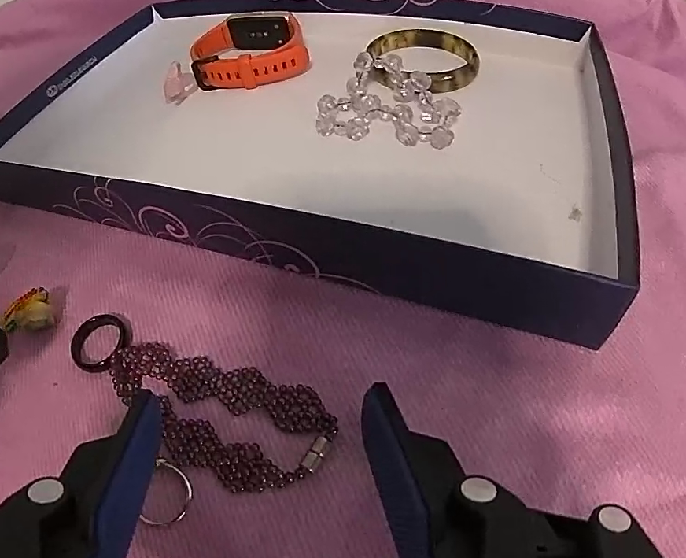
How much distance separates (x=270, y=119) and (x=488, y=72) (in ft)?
0.391

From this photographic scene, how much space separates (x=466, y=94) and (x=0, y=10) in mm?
570

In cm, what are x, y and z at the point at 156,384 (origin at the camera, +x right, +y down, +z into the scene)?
(-5.7, 3.3, 13.9)

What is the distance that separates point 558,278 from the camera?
118mm

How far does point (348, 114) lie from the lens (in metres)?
0.216

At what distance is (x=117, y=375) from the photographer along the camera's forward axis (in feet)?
0.461

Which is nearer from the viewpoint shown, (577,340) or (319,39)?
(577,340)

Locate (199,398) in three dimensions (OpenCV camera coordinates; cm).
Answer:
(-4.2, 3.6, 13.5)

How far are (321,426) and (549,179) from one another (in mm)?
132

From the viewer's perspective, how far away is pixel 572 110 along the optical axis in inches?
8.27

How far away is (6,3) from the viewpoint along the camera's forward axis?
0.417 metres

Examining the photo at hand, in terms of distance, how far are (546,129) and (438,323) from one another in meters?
0.118

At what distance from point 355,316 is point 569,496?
0.274ft

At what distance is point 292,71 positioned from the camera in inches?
9.42

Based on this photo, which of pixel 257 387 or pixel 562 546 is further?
pixel 257 387

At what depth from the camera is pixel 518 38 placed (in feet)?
0.769

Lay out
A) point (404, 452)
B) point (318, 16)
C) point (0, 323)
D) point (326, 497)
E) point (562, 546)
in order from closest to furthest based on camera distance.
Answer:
point (562, 546)
point (404, 452)
point (326, 497)
point (0, 323)
point (318, 16)

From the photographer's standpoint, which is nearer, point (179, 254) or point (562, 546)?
point (562, 546)

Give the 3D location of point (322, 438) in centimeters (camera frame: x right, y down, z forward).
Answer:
(-0.5, 4.3, 12.5)

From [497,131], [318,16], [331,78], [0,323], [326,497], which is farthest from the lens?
[318,16]

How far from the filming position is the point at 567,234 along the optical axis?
163 millimetres

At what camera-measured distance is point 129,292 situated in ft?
0.533

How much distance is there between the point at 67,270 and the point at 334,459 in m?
0.132
